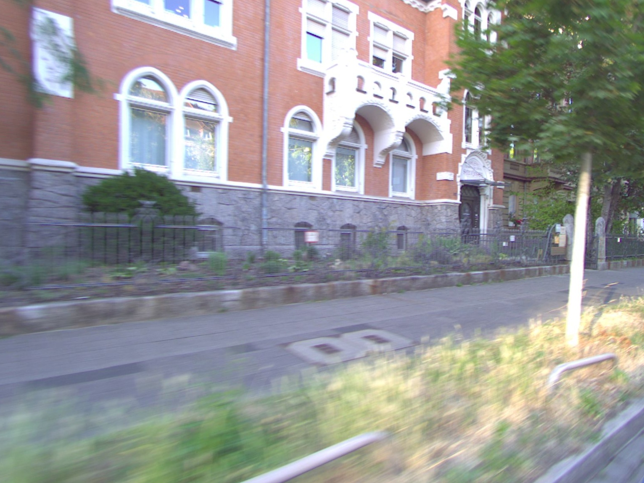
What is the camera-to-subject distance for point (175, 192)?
9.76m

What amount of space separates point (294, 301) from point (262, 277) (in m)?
1.16

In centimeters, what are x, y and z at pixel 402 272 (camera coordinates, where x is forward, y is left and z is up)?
(949, -186, -68)

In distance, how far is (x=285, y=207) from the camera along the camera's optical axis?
45.5 feet

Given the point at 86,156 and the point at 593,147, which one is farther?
the point at 86,156

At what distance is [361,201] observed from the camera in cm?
1584

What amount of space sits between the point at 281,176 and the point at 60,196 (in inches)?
243

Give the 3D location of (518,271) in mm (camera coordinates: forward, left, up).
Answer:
(11494, -5564, -821)

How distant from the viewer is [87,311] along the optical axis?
5.42 metres

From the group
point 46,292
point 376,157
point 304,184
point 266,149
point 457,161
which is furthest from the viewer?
point 457,161

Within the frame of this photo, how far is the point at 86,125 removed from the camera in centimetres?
1060

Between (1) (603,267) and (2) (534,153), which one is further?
(1) (603,267)

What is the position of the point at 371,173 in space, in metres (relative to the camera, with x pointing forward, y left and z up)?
(16.11, -1.94, 2.53)

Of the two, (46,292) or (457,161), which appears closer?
(46,292)

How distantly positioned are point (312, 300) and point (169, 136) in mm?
7195

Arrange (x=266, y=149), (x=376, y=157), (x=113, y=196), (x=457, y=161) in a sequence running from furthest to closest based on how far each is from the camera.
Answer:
(x=457, y=161) > (x=376, y=157) > (x=266, y=149) > (x=113, y=196)

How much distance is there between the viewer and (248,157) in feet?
43.0

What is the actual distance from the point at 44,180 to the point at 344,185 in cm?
923

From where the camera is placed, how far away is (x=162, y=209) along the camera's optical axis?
29.8 feet

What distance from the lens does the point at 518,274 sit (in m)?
11.5

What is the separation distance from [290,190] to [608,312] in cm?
963

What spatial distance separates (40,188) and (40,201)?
28 cm

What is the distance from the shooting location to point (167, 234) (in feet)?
30.6
